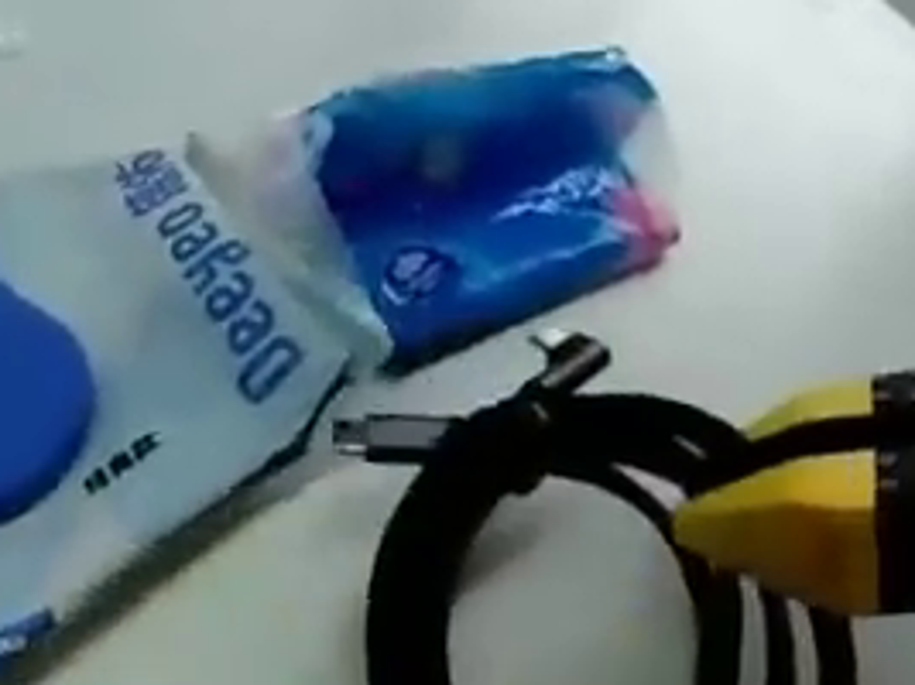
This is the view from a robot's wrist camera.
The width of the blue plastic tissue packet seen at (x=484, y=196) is 7.5 cm.
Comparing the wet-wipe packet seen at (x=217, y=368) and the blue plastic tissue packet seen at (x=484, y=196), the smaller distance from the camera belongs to the wet-wipe packet.
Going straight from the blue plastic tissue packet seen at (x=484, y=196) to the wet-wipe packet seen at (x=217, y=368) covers 10.0 cm.
